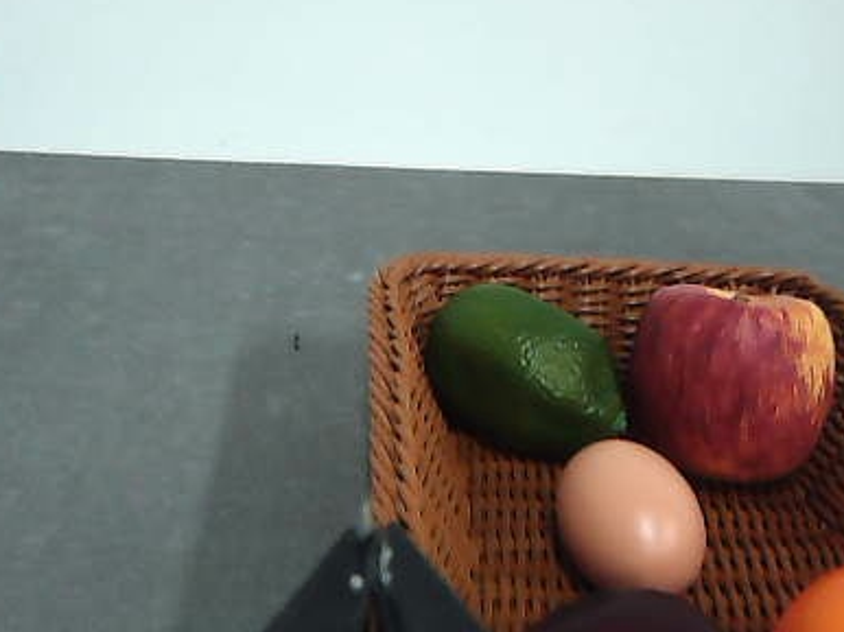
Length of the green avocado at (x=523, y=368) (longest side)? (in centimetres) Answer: Best guess, 8.1 centimetres.
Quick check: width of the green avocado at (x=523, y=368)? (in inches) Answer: I'd estimate 2.2 inches.
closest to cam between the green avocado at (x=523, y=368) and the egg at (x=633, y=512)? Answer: Pretty sure it's the egg.
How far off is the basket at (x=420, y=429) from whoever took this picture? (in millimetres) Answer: Its depth is about 327 millimetres.
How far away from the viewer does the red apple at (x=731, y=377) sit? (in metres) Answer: About 0.343 metres from the camera.
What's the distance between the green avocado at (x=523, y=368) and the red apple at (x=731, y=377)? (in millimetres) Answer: 71 millimetres or so.
